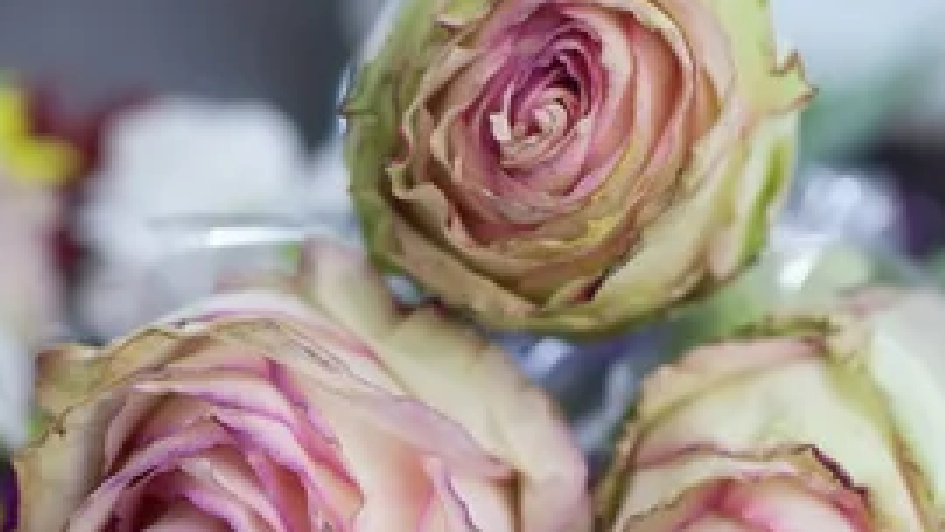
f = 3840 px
### How far into the scene is the cream colored rose located at <575, 120>, counting from the camera?
37.7 cm

### Distance from the cream colored rose located at <575, 120> to the spot at pixel <414, 183>?
1.8 cm

### How far apart are the spot at pixel <659, 418> and the spot at pixel <481, 155> in real space, point to point?
3.4 cm

### the depth at the spot at pixel <411, 460>?
37.7 cm

### How far does the spot at pixel <659, 418> lie from the point of view of this shot?
39.3 cm

### Under 20 cm from the camera, the spot at pixel <414, 183>? Reply YES or NO.
NO

